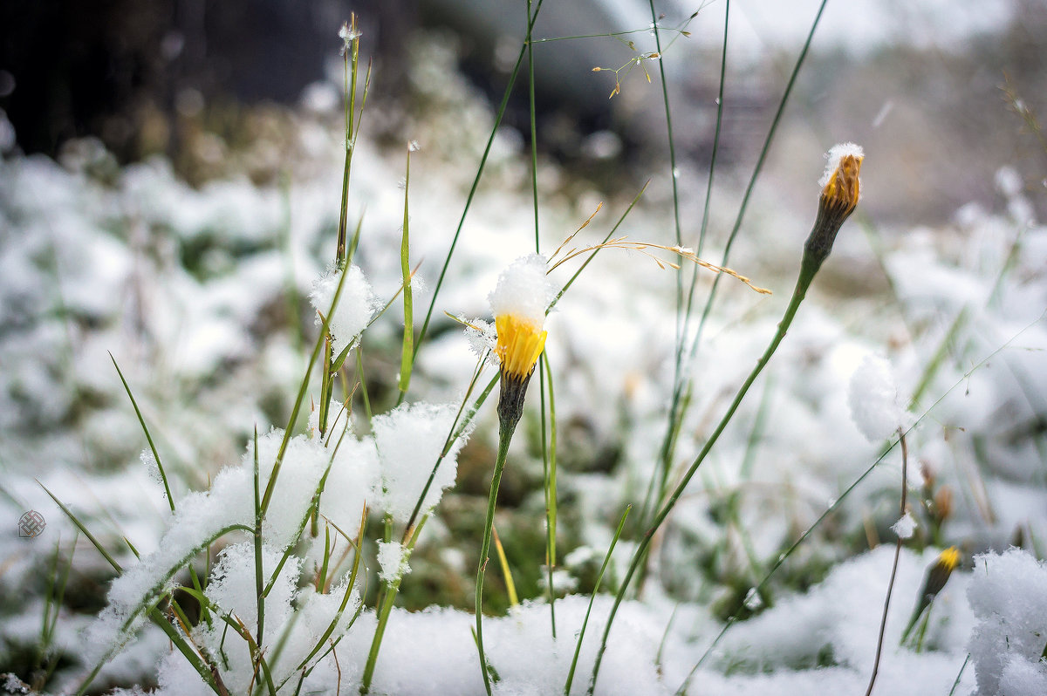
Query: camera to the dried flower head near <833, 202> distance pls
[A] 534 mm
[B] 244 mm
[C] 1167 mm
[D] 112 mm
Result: [D] 112 mm
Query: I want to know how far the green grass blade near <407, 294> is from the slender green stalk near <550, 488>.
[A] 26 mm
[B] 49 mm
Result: [B] 49 mm
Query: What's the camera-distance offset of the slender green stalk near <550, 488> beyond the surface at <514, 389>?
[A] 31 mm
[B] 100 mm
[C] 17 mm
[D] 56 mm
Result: [A] 31 mm
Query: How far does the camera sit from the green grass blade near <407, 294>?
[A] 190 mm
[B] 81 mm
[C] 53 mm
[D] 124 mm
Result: [D] 124 mm
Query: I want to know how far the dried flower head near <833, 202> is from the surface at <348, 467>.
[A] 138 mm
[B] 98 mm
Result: [B] 98 mm
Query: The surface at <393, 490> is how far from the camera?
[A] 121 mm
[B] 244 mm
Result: [A] 121 mm
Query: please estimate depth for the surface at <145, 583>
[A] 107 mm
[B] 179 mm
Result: [A] 107 mm
